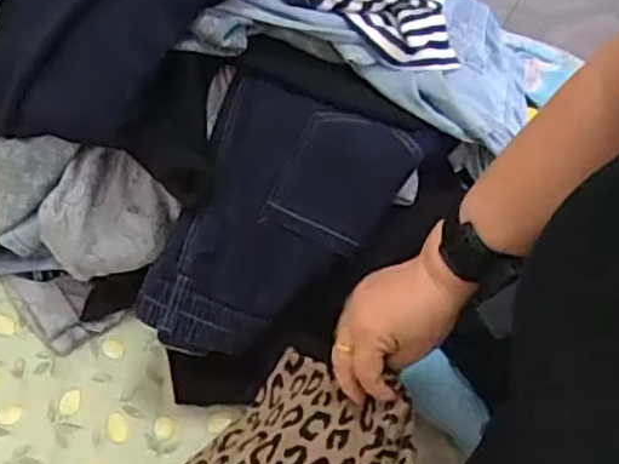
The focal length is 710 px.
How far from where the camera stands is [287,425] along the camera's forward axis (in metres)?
0.619

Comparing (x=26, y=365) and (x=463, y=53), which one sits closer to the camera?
(x=463, y=53)

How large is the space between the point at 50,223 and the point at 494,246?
41.1 cm

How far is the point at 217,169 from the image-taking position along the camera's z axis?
24.98 inches

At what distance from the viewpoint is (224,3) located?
611 millimetres

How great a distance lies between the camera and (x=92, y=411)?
29.16 inches

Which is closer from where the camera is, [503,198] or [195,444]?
[503,198]

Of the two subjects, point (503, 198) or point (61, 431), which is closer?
point (503, 198)

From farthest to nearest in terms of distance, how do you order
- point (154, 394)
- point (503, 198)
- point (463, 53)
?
point (154, 394) > point (463, 53) > point (503, 198)

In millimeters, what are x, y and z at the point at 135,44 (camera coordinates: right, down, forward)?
(-152, -164, 603)

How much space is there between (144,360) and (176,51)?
1.081 feet

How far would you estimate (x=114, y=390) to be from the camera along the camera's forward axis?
0.749m

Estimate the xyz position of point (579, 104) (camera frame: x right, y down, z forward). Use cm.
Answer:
(16.9, -8.0, 43.8)

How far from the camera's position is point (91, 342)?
769mm

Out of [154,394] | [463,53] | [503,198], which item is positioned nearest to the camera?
[503,198]

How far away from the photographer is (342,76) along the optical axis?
0.633 meters

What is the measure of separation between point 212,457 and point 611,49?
1.532 ft

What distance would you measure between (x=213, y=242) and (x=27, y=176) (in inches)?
9.39

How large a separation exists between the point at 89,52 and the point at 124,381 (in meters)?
0.342

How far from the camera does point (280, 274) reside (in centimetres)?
63.2

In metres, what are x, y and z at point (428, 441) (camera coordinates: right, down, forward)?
(0.117, 0.205, 0.724)

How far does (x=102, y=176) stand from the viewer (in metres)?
0.689

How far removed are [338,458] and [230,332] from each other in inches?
5.57
